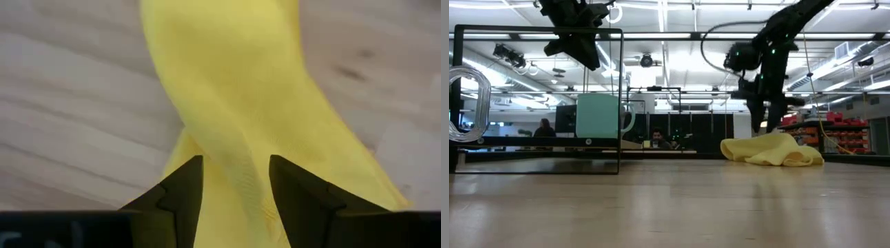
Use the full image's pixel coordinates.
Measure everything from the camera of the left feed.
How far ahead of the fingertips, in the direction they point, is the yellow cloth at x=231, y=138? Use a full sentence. Looking down the gripper's axis, the fingertips are behind the yellow cloth at x=231, y=138 by 2.2 inches.
